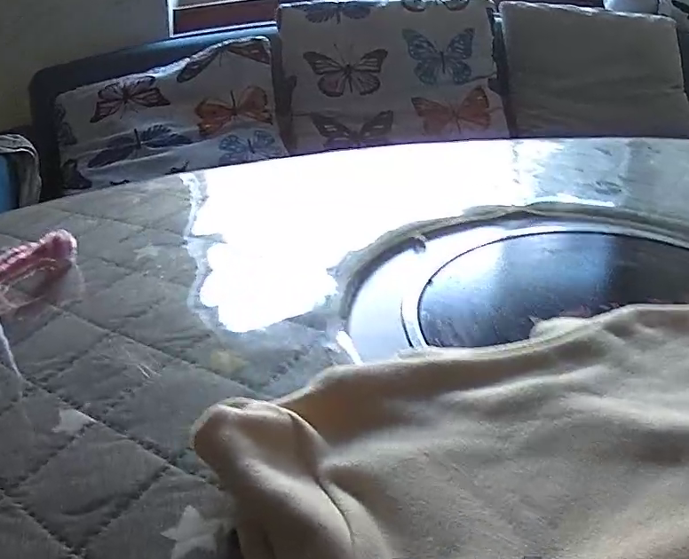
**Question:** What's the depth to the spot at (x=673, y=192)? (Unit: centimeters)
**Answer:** 50.8

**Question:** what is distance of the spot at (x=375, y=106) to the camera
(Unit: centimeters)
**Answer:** 179.3

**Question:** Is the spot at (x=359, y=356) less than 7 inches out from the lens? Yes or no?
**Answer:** No.

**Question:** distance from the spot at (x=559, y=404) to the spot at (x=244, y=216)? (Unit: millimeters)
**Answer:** 320

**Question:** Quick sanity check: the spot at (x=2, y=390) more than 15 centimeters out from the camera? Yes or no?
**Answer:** Yes.

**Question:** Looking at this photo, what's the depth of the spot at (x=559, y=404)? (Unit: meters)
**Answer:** 0.225

